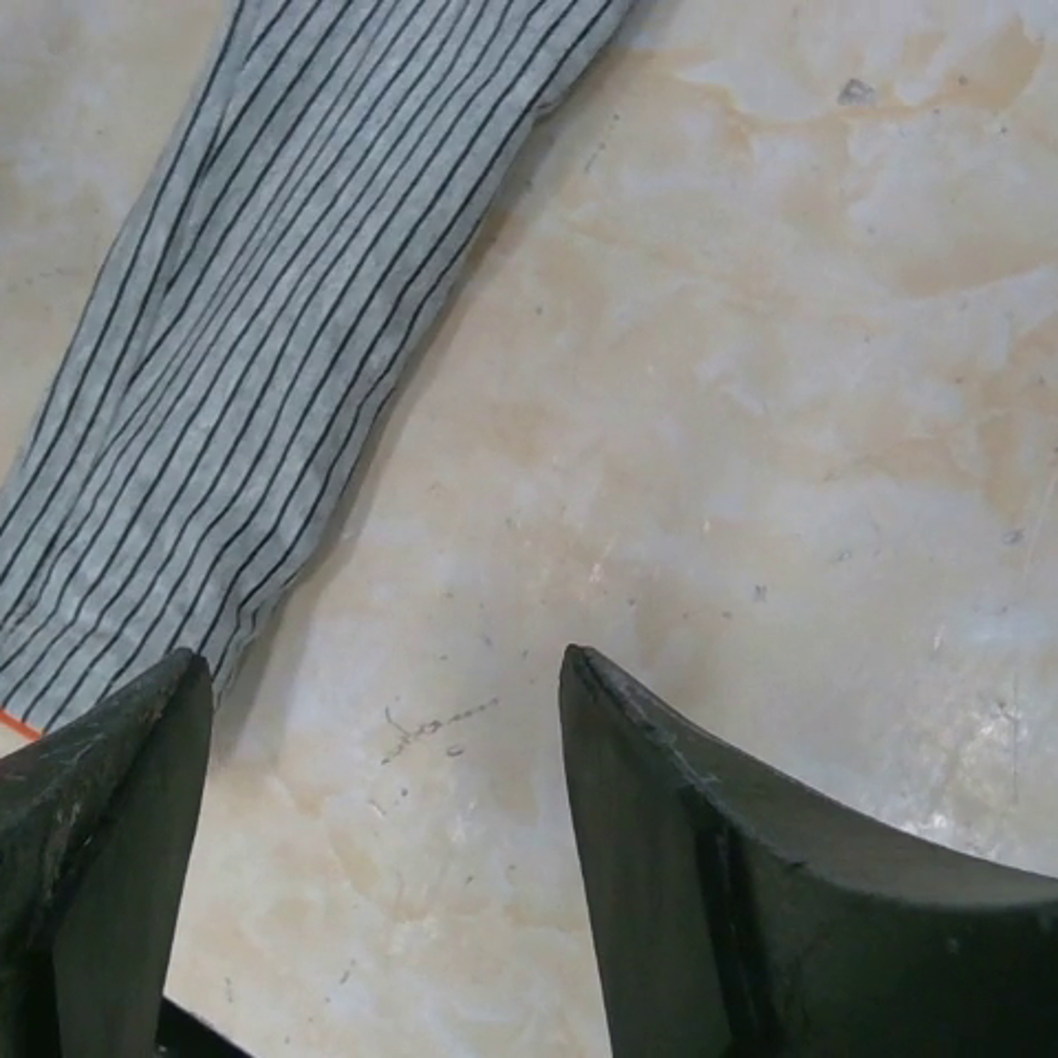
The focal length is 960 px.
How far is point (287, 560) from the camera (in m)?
0.228
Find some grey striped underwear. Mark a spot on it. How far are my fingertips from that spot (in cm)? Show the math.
Where the fingertips would meet: pixel (385, 667), depth ≈ 14.9 cm
Grey striped underwear: pixel (276, 274), depth ≈ 22.9 cm
Ahead = object depth − fingertip depth = 22.9 − 14.9 = 8.0 cm
Right of the fingertips ≈ -2.8 cm
Down from the fingertips ≈ -8.3 cm
Straight-line distance = √(ahead² + right² + down²) = √(8.0² + (-2.8)² + (-8.3)²) = 11.9 cm
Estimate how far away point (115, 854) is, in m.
0.098
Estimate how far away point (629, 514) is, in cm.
21.6
